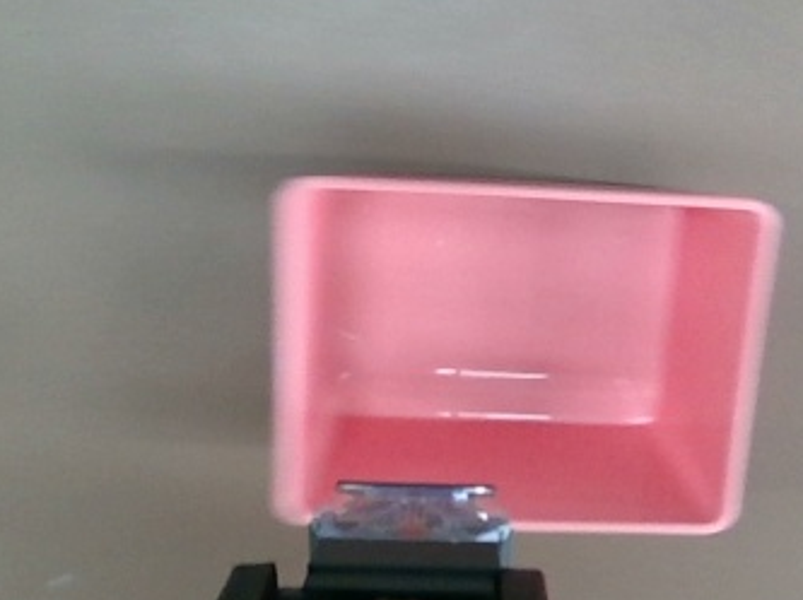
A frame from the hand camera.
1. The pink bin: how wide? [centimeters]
about 15 cm
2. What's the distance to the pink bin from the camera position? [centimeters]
about 35 cm
